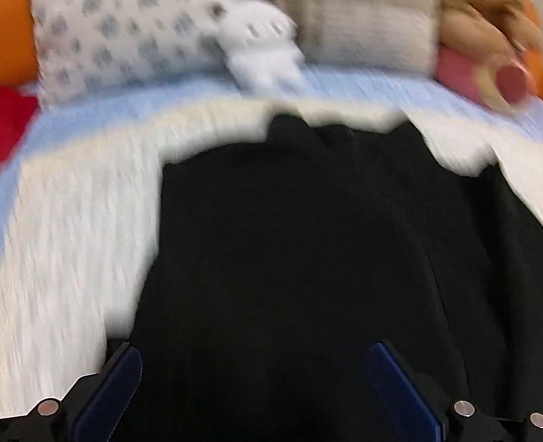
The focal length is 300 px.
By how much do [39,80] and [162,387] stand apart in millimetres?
587

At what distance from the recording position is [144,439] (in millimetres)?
157

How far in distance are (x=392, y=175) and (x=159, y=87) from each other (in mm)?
401

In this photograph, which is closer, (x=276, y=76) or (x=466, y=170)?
(x=466, y=170)

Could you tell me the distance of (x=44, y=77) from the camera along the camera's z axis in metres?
0.403

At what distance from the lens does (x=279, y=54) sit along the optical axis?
439 millimetres

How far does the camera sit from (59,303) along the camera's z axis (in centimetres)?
22.6

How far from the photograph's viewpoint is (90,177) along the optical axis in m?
0.319

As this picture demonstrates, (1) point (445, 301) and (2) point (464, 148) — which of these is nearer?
(1) point (445, 301)

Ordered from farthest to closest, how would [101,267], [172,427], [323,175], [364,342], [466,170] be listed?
[466,170] > [323,175] > [101,267] > [364,342] > [172,427]

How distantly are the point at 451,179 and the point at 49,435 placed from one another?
0.411 metres

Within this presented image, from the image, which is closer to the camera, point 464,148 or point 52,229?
point 52,229

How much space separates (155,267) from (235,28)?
37.4cm

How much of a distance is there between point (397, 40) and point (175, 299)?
22.87 inches

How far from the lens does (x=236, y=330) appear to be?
0.210 meters

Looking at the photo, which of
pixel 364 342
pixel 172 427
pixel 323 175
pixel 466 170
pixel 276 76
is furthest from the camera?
pixel 276 76

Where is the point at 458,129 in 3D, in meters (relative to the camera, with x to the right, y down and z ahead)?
(0.326, -0.170, 0.445)

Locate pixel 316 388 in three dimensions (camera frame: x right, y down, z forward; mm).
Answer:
(32, 111, 180)

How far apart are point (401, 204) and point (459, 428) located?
0.254m

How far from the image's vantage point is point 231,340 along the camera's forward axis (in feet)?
0.674

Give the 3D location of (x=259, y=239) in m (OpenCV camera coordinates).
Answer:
(-0.010, 0.015, 0.258)

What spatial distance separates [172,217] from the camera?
0.898 ft

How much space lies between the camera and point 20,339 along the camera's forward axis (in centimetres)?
19.9
